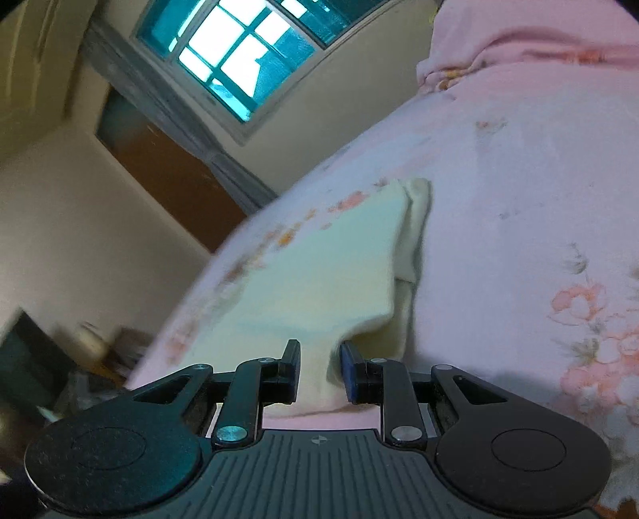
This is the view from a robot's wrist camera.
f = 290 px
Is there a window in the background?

Yes, near the top.

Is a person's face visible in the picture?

No, no face is visible.

So how far is the cream wall at pixel (116, 199) from the surface at (236, 288)? Write numbers in words.

Two hundred fifty-two centimetres

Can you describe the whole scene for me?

A black two-fingered gripper is in front of a surface covered with pale pink floral fabric, like a bed. A folded, pale cream cloth lies on the fabric just beyond the fingers. Behind it are light walls, a window with a grid of bars, a grey curtain and some dim clutter at the lower left, all seen at a tilt.

Is the cream wall at pixel (116, 199) at less than 100 centimetres from the camera?

No

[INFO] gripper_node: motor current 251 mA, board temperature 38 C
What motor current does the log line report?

The log line reports a motor current of 251 mA.

